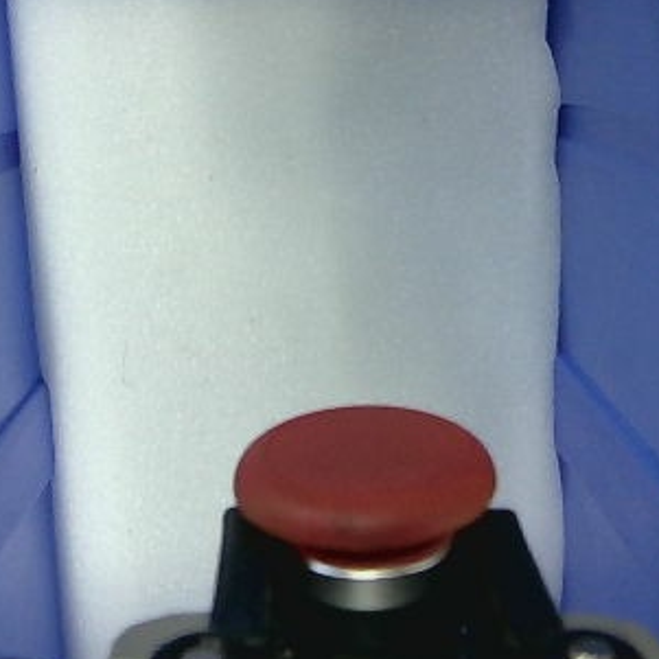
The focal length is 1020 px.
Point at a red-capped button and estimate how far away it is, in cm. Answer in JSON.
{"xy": [366, 489], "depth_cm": 13.7}
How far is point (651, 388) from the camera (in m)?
0.252
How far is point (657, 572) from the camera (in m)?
0.246
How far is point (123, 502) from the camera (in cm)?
34.2
